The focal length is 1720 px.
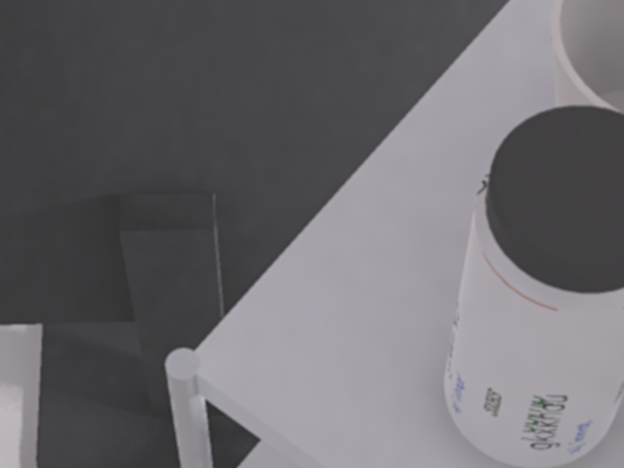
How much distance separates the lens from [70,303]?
1139 millimetres

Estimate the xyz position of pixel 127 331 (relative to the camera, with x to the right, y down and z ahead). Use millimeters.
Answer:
(-136, 72, 1274)

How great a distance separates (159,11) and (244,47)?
5.3cm

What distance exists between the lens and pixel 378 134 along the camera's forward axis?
972mm

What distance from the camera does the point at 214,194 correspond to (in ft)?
3.36

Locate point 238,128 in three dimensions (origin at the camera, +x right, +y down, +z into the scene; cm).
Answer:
(-4.1, -5.9, 96.2)

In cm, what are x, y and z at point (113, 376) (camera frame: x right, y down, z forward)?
(-14.4, 10.4, 125.5)

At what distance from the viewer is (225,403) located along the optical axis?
2.016ft

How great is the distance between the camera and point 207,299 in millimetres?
1083

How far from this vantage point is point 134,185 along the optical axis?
1.01 metres

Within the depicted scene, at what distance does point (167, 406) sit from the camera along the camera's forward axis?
1.22 metres

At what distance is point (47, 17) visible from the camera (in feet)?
2.85

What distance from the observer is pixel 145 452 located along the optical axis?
48.28 inches
